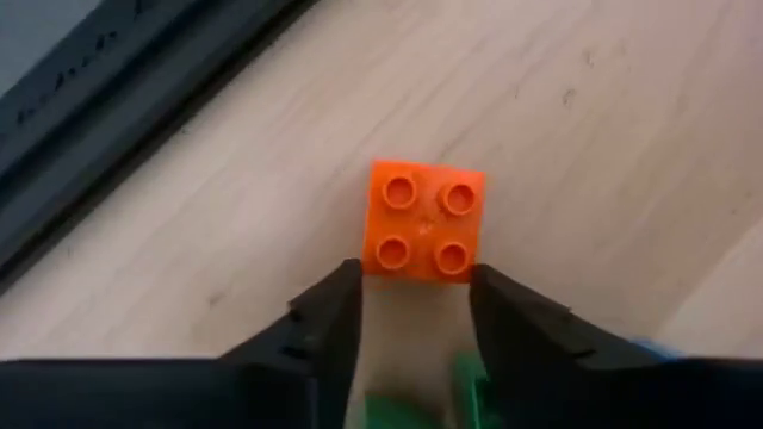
<question>Set the gripper width for the orange four-stud block at column 426, row 221: how wide is it?</question>
<answer>31 millimetres.</answer>
<question>How far is the orange four-stud block at column 426, row 221 to the black frame rail at column 107, row 107?</question>
<answer>93 millimetres.</answer>
<question>How far into the scene is the black frame rail at column 107, row 107, counting from the camera?</question>
<answer>105 millimetres.</answer>
